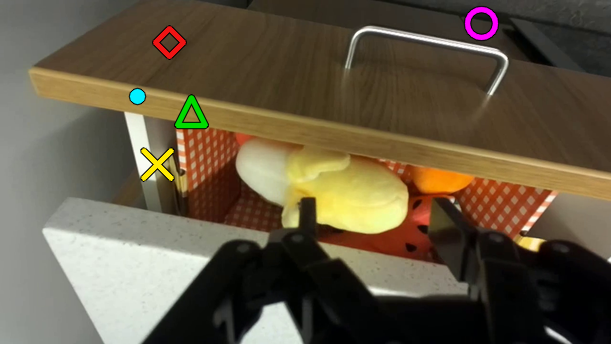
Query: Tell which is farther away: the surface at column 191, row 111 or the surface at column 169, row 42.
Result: surface at column 169, row 42
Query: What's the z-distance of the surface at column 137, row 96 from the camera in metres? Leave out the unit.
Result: 0.194
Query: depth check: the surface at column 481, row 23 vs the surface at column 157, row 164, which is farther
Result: surface at column 481, row 23
